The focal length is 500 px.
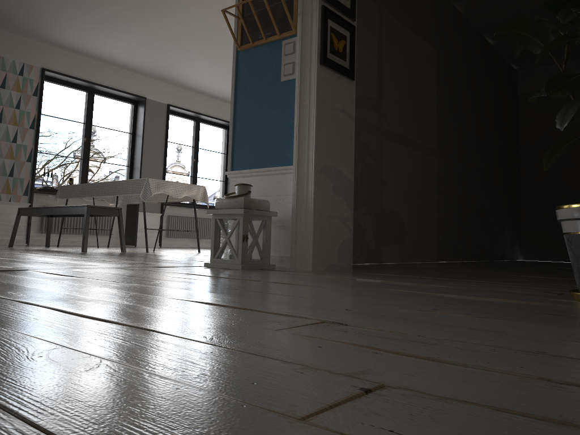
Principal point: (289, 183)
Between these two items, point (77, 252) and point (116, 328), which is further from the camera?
point (77, 252)

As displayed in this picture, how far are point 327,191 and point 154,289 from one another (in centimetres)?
155

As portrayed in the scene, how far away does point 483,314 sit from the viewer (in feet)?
3.78

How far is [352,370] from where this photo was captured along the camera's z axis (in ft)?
2.01

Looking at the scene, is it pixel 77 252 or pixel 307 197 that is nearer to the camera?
pixel 307 197

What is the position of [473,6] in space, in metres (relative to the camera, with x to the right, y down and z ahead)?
(2.18, -2.09, 5.94)

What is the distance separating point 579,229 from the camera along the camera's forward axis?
1.50 m

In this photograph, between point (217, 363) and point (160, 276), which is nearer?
point (217, 363)

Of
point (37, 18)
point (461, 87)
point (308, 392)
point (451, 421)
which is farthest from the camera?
point (37, 18)

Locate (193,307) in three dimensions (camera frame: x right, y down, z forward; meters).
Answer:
(-0.22, 0.28, 1.13)

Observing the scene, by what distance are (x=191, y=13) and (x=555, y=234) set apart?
238 inches

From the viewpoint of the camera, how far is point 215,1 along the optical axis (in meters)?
6.01

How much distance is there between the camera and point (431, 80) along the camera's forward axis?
17.3ft

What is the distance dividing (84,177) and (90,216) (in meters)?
2.89

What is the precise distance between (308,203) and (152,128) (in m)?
6.78

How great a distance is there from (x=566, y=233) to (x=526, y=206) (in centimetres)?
675

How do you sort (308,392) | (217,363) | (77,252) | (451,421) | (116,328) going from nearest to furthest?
(451,421) < (308,392) < (217,363) < (116,328) < (77,252)

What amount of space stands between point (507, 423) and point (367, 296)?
1.08 m

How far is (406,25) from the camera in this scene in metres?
4.87

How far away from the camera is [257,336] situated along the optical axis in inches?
31.5

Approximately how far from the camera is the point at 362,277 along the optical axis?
227 cm

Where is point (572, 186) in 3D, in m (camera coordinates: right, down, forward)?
(4.14, 0.05, 7.35)

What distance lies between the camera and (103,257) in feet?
12.1
